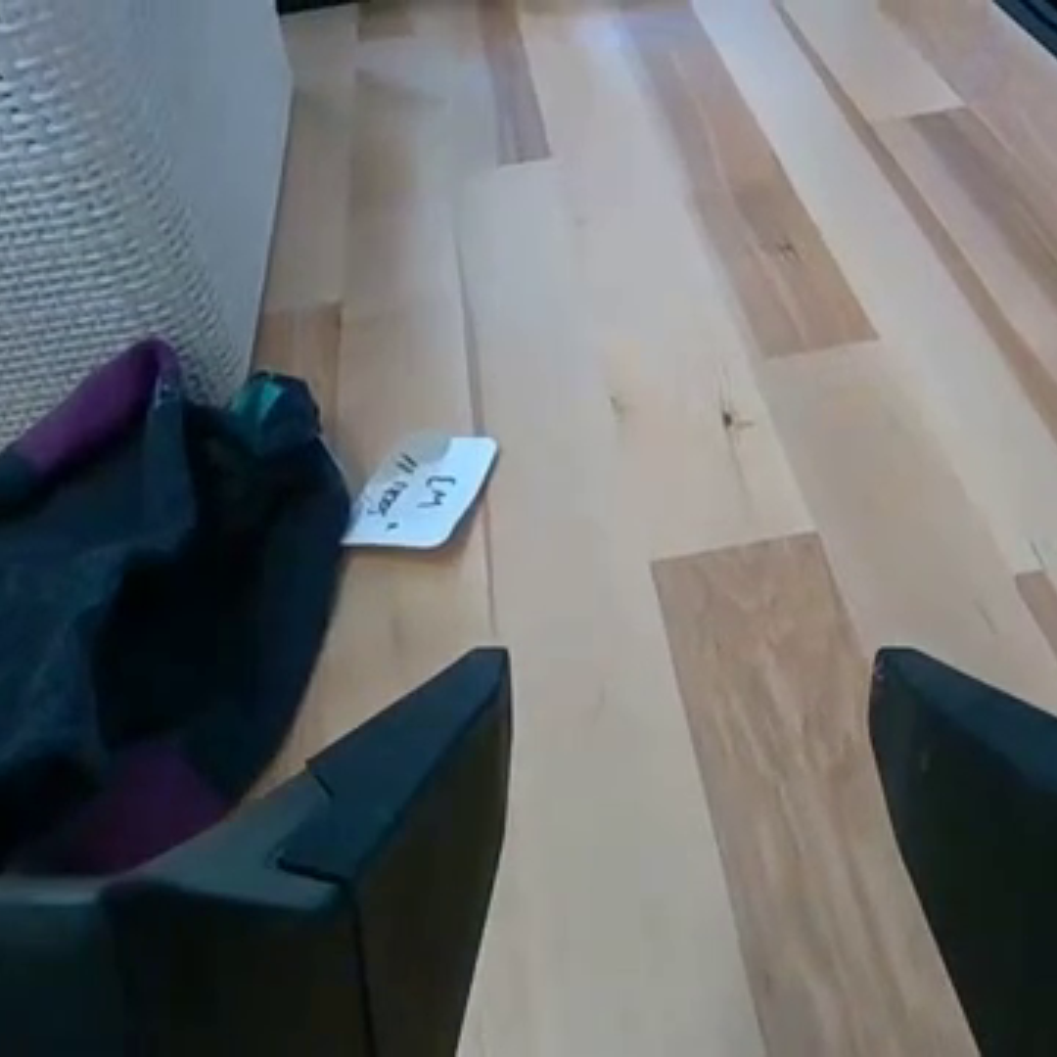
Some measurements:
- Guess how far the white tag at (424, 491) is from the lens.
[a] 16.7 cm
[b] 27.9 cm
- b
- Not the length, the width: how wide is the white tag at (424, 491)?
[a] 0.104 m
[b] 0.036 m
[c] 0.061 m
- b
